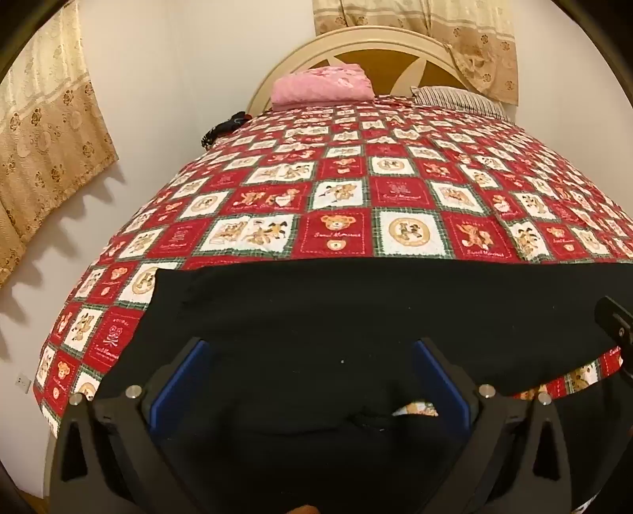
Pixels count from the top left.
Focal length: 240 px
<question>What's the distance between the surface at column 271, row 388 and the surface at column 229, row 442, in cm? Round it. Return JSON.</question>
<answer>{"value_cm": 5}</answer>
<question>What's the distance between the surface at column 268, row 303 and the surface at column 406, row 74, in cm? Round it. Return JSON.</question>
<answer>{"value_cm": 177}</answer>
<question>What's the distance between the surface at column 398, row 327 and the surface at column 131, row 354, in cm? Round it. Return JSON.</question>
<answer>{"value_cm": 27}</answer>
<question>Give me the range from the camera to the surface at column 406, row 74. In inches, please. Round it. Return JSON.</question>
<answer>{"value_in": 45}</answer>
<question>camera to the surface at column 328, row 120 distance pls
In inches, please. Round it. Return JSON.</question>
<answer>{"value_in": 32}</answer>
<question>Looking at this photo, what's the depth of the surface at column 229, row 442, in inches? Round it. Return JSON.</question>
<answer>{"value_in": 5}</answer>
